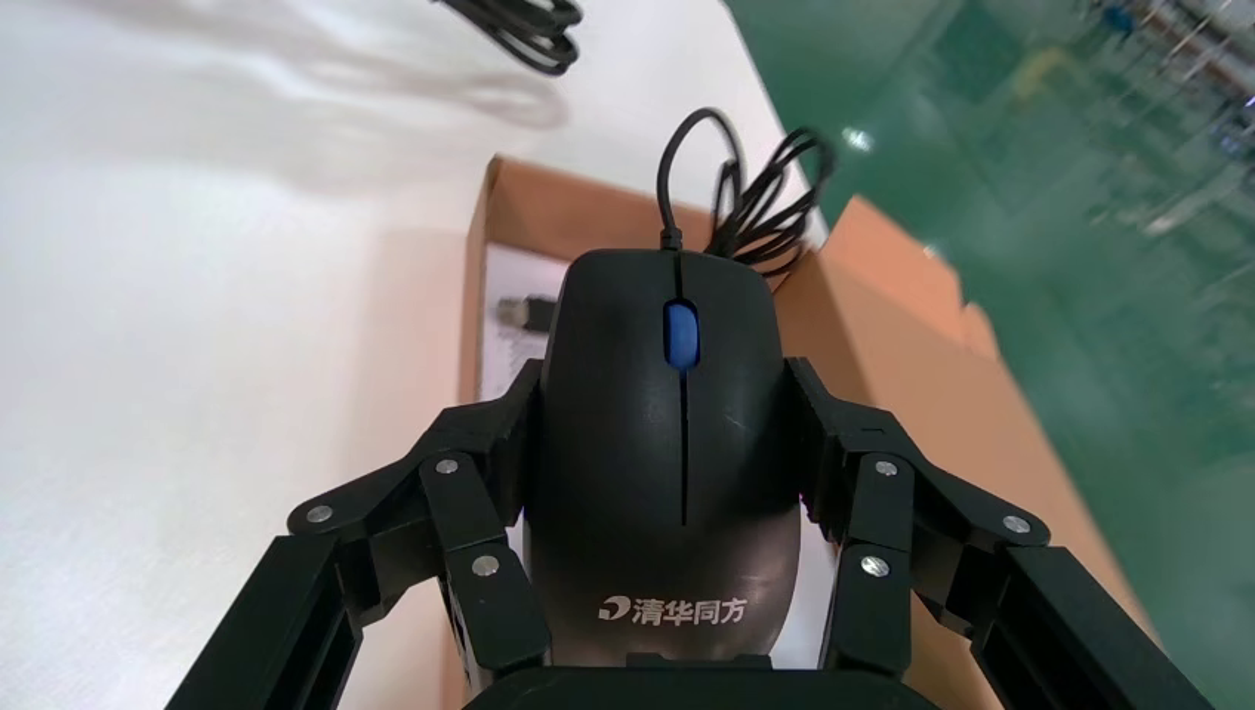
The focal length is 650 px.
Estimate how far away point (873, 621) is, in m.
0.081
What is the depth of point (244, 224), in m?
0.271
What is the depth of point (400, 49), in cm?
38.8
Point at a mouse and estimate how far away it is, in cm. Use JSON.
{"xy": [660, 494], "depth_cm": 12.5}
